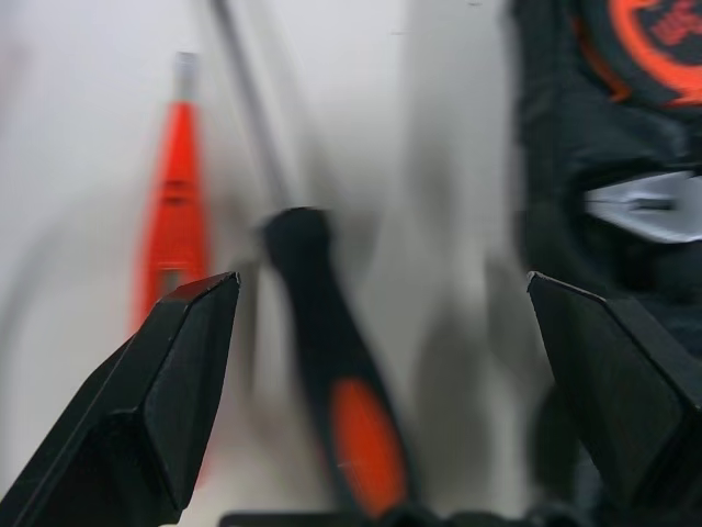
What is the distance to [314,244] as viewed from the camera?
4.46 inches

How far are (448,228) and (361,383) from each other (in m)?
0.05

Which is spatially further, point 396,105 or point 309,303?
point 396,105

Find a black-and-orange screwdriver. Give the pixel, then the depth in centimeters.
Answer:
(341, 374), 10.0 centimeters

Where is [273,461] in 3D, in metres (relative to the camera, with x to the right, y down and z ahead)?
(-0.019, 0.047, 0.104)

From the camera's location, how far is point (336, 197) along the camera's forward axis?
0.12 meters

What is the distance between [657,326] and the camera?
0.07 metres

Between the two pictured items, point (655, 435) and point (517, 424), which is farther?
point (517, 424)

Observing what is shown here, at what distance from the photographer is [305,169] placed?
0.12m

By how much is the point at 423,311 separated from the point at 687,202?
82 mm

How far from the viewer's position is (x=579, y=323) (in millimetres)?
84

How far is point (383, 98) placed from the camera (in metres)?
0.13

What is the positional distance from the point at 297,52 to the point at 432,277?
0.261ft

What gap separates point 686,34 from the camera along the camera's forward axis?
5.13 inches

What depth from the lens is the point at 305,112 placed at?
12.7 cm

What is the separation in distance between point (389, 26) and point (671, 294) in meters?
0.11

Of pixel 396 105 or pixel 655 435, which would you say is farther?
pixel 396 105

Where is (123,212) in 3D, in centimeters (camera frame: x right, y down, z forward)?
(-6.0, -1.5, 11.3)

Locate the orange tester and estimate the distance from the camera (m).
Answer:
[173,210], 0.113 m
